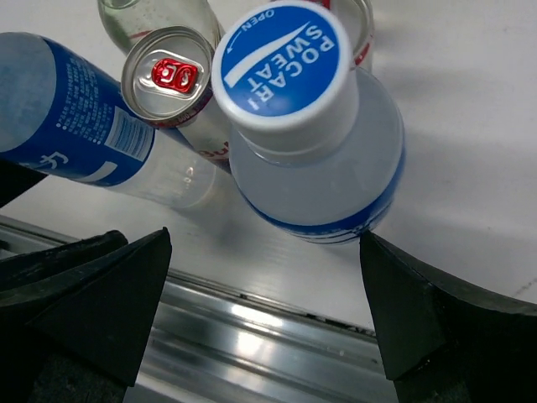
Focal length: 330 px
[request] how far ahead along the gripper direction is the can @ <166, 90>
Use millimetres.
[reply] 64 millimeters
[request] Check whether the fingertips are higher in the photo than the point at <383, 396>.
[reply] yes
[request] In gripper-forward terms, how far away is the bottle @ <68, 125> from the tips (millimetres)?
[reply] 40 millimeters
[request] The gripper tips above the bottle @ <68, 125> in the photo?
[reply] no
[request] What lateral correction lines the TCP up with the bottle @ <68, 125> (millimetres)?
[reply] left: 90 millimeters
